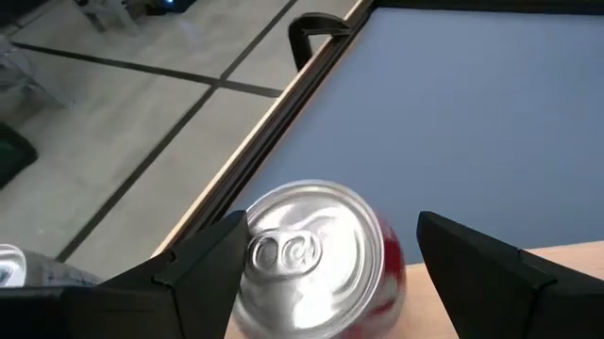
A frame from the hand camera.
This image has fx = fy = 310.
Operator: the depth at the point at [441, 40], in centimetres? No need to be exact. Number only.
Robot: 38
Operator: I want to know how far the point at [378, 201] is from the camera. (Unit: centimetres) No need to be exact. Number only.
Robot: 29
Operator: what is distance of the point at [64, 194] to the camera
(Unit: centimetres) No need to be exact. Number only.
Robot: 152
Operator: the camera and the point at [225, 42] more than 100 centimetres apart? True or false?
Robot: true
